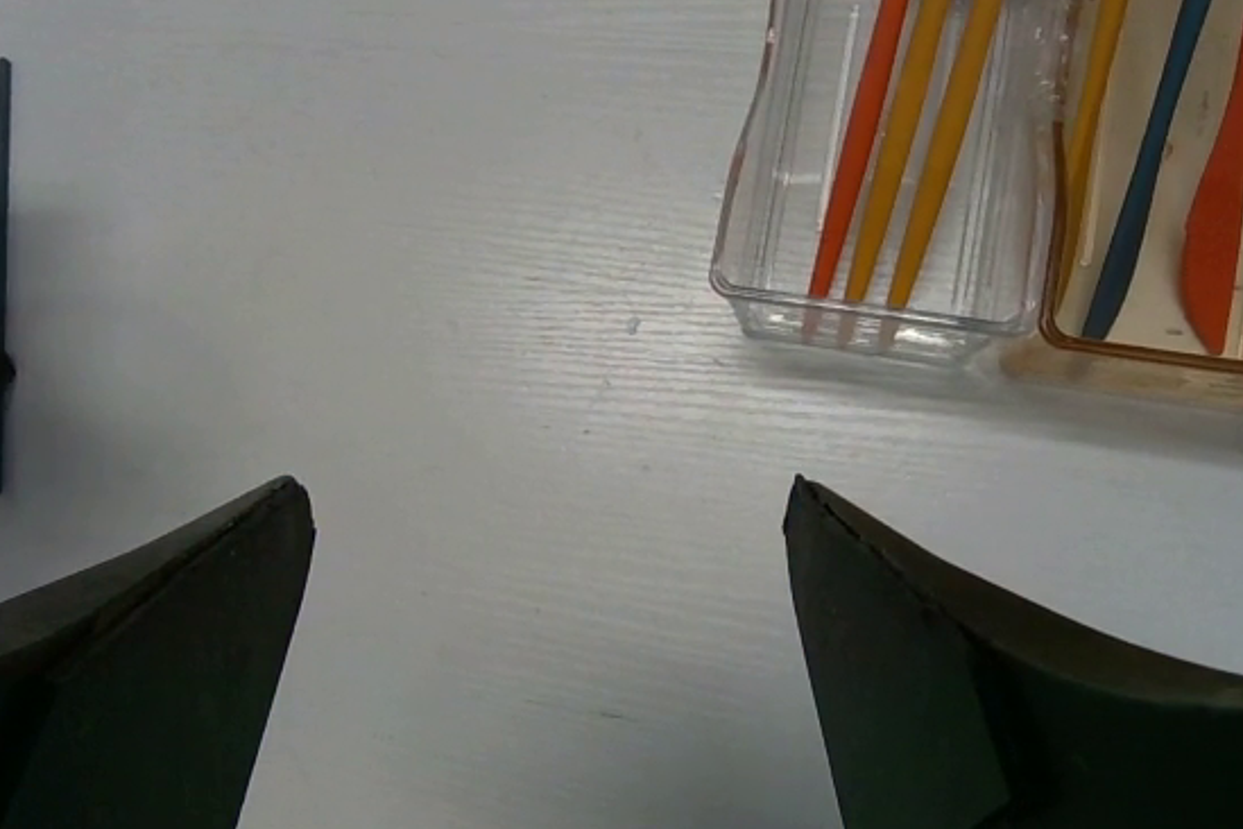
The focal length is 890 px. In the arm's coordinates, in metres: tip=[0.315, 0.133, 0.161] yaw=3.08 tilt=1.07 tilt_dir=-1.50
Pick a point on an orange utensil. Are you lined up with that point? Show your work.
Orange utensil: at (1214, 218)
Spot straight below the gripper: (675, 528)
Error right in the image ≈ 0.159 m
Error up in the image ≈ 0.087 m
Image right, in the arm's axes = (cos(yaw), sin(yaw)) = (cos(3.08), sin(3.08)) = (-0.998, 0.062)
Image up, in the arm's axes = (-sin(yaw), cos(yaw)) = (-0.062, -0.998)
Move = error right * image right + error up * image up = 0.159 * (-0.998, 0.062) + 0.087 * (-0.062, -0.998) = (-0.164, -0.077) m
Goal = tip + move = (0.315, 0.133) + (-0.164, -0.077) = (0.151, 0.056) m
Distance to move = sqrt((-0.164)^2 + (-0.077)^2) = 0.181 m
Lined up (within 0.02 m)? 0.181 >= 0.02, so no
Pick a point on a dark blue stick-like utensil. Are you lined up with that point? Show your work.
Dark blue stick-like utensil: at (1169, 96)
Spot straight below the gripper: (675, 528)
Error right in the image ≈ 0.144 m
Error up in the image ≈ 0.117 m
Image right, in the arm's axes = (cos(yaw), sin(yaw)) = (cos(3.08), sin(3.08)) = (-0.998, 0.062)
Image up, in the arm's axes = (-sin(yaw), cos(yaw)) = (-0.062, -0.998)
Move = error right * image right + error up * image up = 0.144 * (-0.998, 0.062) + 0.117 * (-0.062, -0.998) = (-0.151, -0.108) m
Goal = tip + move = (0.315, 0.133) + (-0.151, -0.108) = (0.164, 0.025) m
Distance to move = sqrt((-0.151)^2 + (-0.108)^2) = 0.186 m
Lined up (within 0.02 m)? 0.186 >= 0.02, so no
